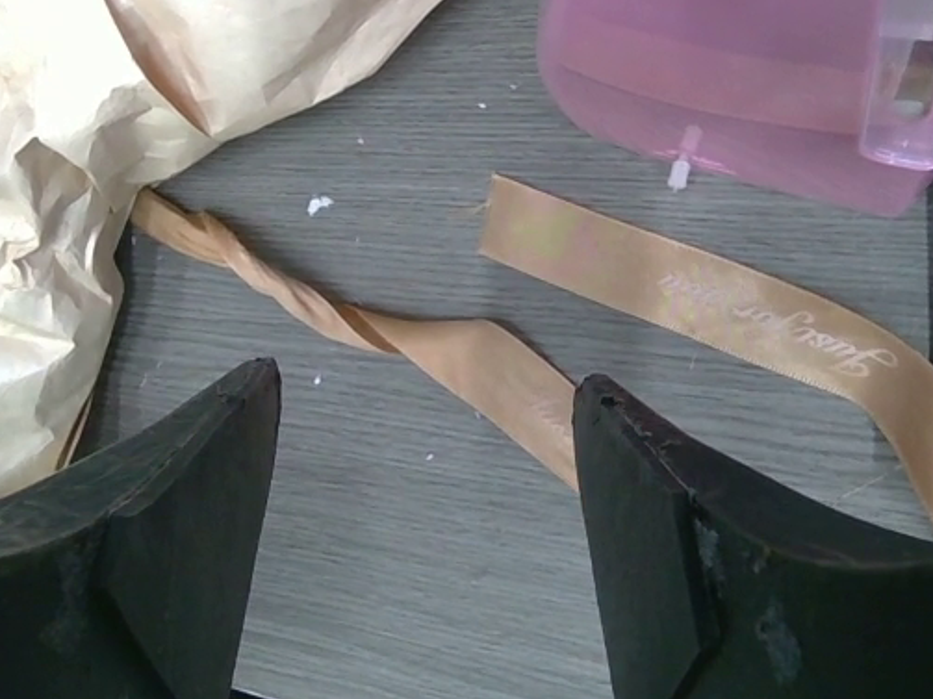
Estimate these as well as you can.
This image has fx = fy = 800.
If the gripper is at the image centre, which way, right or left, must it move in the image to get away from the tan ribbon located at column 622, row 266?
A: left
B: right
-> A
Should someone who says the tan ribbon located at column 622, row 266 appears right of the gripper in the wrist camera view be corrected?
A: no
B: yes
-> A
